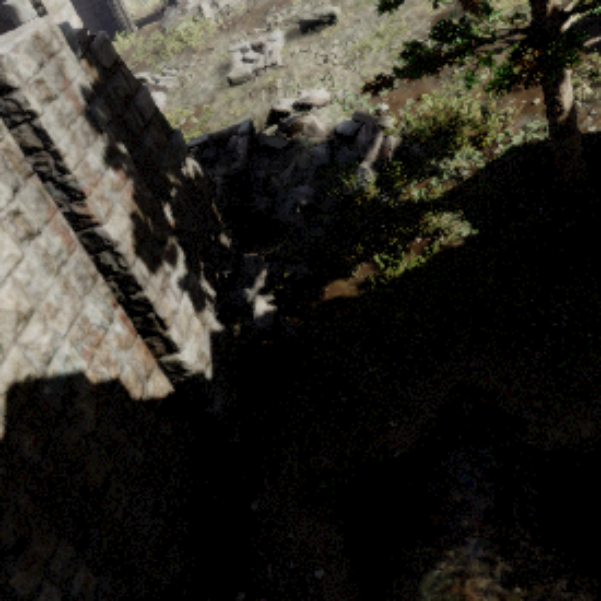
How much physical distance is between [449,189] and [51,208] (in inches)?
258

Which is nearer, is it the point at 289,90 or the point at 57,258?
the point at 57,258

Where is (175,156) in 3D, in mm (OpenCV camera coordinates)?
(-1967, -2270, 10541)

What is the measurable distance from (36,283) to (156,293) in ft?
5.78

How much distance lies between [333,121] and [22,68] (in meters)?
7.98

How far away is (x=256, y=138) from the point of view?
13499mm

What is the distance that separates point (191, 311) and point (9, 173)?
124 inches

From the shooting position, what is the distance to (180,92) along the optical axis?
1779 centimetres

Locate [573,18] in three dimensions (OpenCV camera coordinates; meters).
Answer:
(3.54, -3.76, 9.39)

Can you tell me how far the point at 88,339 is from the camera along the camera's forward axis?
7380mm

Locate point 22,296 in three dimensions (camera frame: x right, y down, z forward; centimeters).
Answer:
(-268, -6, 646)

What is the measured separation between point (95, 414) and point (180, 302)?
6.66 ft

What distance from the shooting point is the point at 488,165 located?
11287mm

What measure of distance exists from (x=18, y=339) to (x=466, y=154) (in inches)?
316

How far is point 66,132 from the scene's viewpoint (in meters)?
7.00

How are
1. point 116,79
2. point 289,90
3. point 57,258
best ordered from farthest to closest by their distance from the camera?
point 289,90 → point 116,79 → point 57,258

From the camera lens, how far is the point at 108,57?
29.5 feet

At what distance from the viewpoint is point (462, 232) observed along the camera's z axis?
1065 centimetres

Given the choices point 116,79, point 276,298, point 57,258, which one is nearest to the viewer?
point 57,258

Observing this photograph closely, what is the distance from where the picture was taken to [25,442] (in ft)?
20.2

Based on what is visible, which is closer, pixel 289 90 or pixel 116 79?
pixel 116 79

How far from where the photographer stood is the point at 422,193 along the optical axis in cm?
1145
